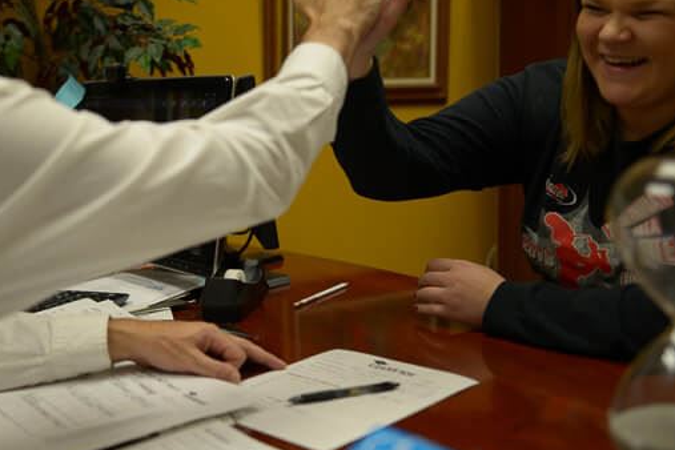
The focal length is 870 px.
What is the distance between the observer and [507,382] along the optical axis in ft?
3.66

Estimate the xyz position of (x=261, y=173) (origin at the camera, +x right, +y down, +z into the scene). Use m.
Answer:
(-0.08, -0.06, 0.93)

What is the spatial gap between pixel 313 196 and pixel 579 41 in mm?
1647

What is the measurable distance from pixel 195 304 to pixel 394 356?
0.46 metres

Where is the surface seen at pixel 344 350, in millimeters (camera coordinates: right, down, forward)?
(7, 178, 1241)

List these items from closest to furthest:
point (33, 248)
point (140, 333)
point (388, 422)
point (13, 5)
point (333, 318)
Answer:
point (33, 248) < point (388, 422) < point (140, 333) < point (333, 318) < point (13, 5)

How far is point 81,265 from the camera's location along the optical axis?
0.81 meters

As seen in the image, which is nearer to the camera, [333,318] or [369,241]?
[333,318]

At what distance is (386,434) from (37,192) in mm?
375

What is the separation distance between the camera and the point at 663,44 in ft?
4.64

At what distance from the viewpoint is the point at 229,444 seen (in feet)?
2.91

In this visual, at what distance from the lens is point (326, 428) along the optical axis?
935 mm

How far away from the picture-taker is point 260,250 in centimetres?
207

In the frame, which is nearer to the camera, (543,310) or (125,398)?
(125,398)

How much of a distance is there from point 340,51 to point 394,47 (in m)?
2.17

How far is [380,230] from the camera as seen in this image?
3299 mm

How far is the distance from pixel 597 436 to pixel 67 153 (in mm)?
607

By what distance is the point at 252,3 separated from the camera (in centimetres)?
292

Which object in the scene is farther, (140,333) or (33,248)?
(140,333)

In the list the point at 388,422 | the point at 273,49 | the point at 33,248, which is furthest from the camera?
the point at 273,49

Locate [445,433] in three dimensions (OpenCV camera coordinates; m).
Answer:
(0.11, 0.22, 0.94)

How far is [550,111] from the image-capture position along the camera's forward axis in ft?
5.64

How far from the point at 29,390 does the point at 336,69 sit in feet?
1.81
